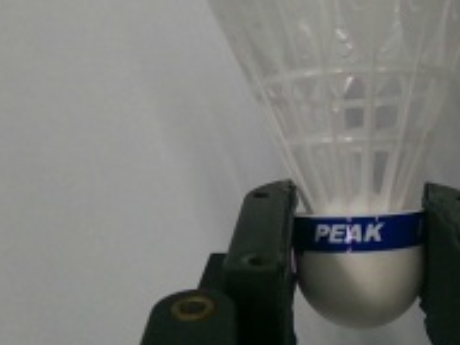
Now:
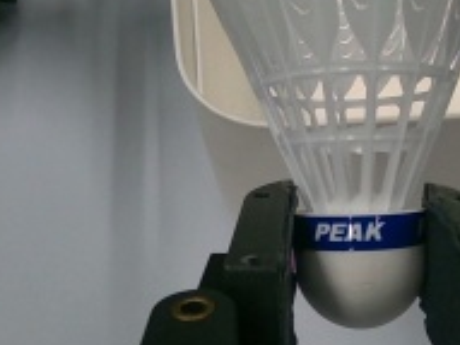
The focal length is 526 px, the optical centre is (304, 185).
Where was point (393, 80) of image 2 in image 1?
moved
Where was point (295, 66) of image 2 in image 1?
moved
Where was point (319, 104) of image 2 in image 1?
moved
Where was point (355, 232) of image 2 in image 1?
moved
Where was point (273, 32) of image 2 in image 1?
moved
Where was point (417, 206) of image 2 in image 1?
on the gripper
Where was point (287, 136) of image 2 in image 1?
moved
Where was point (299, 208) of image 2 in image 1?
on the gripper
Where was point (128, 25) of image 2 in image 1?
out of view
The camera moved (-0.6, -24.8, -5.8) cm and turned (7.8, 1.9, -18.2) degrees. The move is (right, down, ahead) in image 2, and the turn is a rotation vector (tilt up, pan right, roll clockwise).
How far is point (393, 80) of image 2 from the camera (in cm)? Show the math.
In image 1: it moved, so can't triangulate
Estimated depth ≈ 8.2 cm
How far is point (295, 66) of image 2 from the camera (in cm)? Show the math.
In image 1: it moved, so can't triangulate
Estimated depth ≈ 8.3 cm
